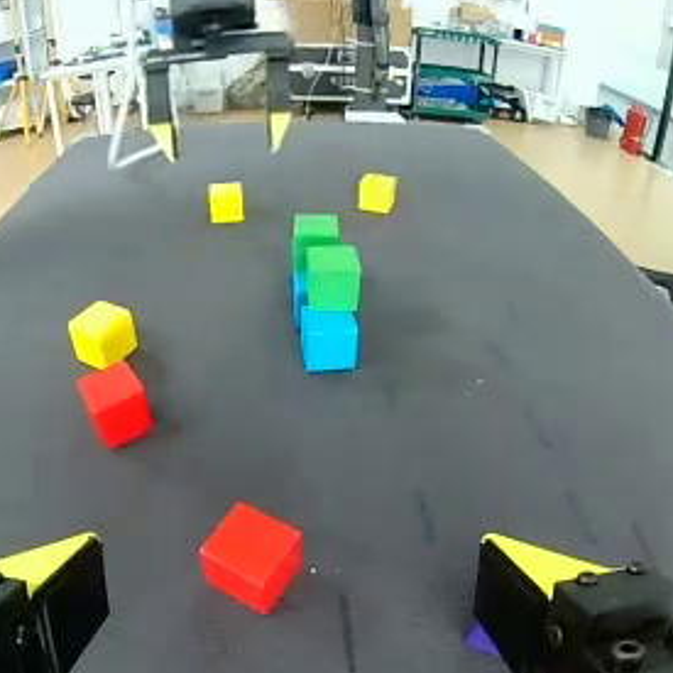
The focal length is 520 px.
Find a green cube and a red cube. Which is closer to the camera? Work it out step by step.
Green cube: pixel (334, 275), depth ≈ 29.6 cm
Red cube: pixel (111, 392), depth ≈ 25.7 cm
Depths: 25.7 < 29.6
Closer to the camera: red cube
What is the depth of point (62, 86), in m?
3.277
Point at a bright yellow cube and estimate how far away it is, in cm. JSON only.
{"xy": [378, 189], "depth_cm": 48.7}
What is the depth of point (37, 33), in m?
3.287
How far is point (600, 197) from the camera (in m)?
2.642
